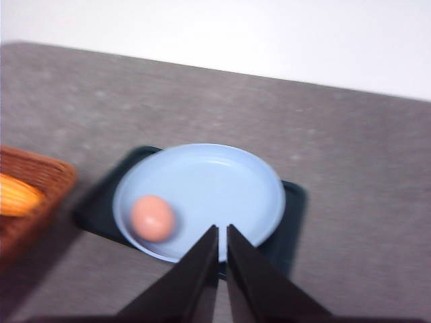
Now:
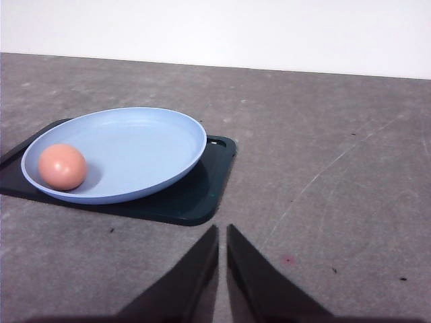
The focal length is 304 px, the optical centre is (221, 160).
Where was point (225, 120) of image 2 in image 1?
[294, 158]
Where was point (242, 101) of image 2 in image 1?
[310, 131]
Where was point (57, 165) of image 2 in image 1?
[150, 221]
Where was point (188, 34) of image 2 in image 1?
[256, 45]
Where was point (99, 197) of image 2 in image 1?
hidden
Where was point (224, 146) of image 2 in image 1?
[294, 195]
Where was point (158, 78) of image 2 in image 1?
[223, 93]
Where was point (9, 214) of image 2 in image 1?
[103, 258]
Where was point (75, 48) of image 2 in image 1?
[141, 50]
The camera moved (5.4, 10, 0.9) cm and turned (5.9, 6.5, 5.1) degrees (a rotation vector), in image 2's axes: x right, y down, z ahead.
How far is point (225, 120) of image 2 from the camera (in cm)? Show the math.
Same point in image 1: (294, 158)
Lens distortion: small
Without the rotation = (294, 158) rotated by (-5.9, -6.5, -5.1) degrees = (259, 184)
Disparity in y = 184 - 120 = 64 px
Pixels from centre = 184 - 160 = 24 px
Depth = (focal length * move down - pixels from centre * move ahead) / disparity = (304 * 10 - 24 * 0.9) / 64 = (3040 - 21.6) / 64 = 3018.4 / 64 = 47.2 cm
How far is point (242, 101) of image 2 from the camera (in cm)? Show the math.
Same point in image 1: (310, 131)
Lens distortion: small
Without the rotation = (310, 131) rotated by (-5.9, -6.5, -5.1) degrees = (272, 157)
Disparity in y = 157 - 101 = 56 px
Pixels from centre = 157 - 160 = -3 px
Depth = (focal length * move down - pixels from centre * move ahead) / disparity = (304 * 10 - (-3) * 0.9) / 56 = (3040 - (-2.7)) / 56 = 3042.7 / 56 = 54.3 cm
